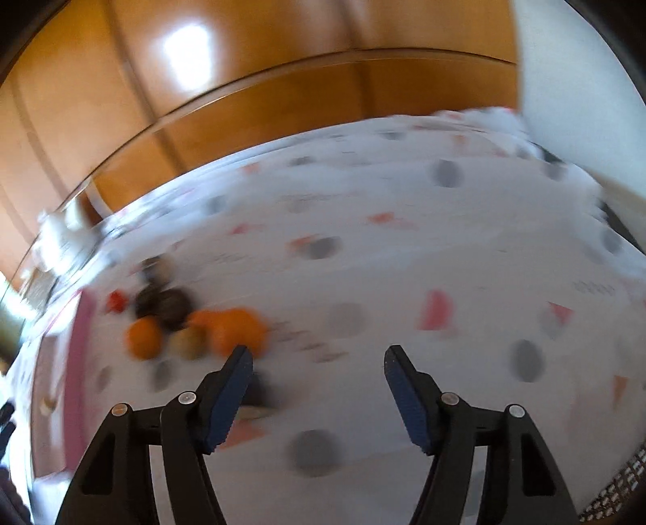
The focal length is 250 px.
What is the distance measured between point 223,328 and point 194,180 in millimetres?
371

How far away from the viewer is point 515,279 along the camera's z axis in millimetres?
156

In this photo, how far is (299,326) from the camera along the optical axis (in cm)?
18.0

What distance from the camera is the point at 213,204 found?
13.00 inches

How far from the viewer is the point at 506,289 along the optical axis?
0.154 meters

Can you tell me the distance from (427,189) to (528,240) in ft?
0.397

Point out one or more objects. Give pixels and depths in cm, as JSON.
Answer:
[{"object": "orange fruits", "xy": [238, 331], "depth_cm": 15.4}]

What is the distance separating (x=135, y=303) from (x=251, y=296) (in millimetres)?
125

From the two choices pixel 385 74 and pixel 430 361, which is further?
pixel 385 74

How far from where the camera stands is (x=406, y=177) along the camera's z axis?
0.243 metres

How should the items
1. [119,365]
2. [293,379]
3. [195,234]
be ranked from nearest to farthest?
[293,379]
[119,365]
[195,234]

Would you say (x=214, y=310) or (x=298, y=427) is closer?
(x=298, y=427)

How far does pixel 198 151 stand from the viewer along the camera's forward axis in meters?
0.399

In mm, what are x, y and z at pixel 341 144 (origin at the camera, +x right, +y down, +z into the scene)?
(33, -187, 304)

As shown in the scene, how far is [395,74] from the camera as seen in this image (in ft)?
1.021

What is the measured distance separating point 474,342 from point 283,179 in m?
0.295

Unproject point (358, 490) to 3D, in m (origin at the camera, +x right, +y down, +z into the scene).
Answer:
(0.022, 0.114, 0.098)

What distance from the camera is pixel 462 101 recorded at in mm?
335
